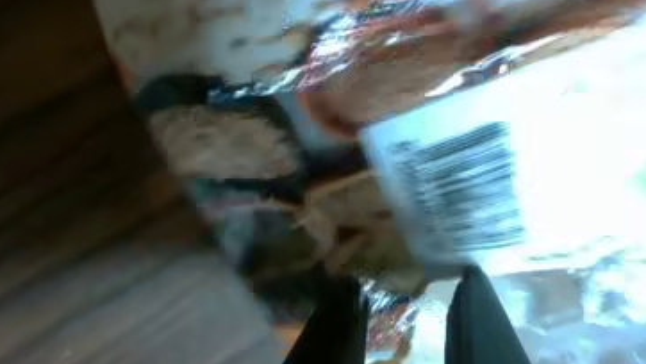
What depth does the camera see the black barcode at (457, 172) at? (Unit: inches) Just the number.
3.2
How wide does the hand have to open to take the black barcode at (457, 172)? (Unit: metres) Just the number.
0.015
